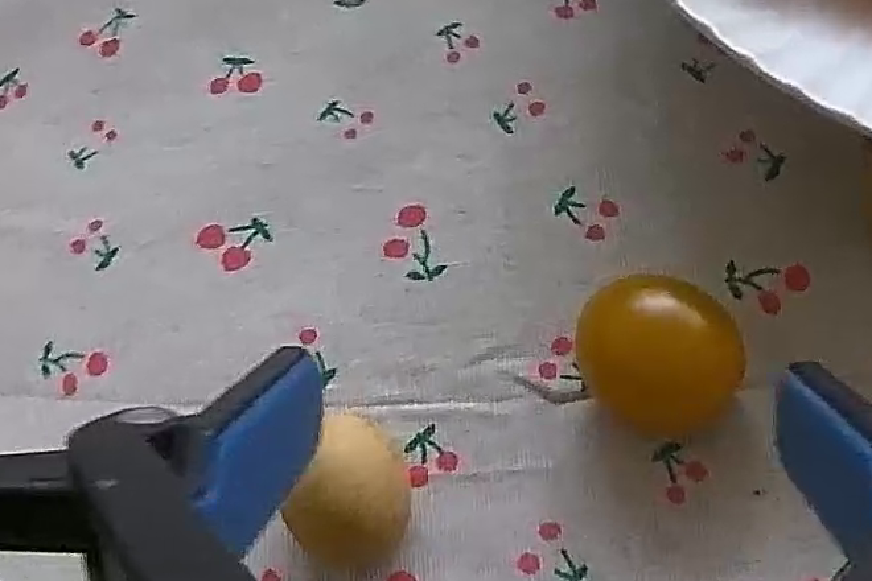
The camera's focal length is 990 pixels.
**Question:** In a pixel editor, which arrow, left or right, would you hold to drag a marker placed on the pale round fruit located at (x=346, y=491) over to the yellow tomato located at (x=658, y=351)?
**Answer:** right

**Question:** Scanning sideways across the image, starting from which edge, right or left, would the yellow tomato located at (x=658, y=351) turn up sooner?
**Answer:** right

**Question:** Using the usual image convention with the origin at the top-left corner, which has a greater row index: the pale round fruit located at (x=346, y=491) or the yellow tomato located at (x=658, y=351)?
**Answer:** the pale round fruit

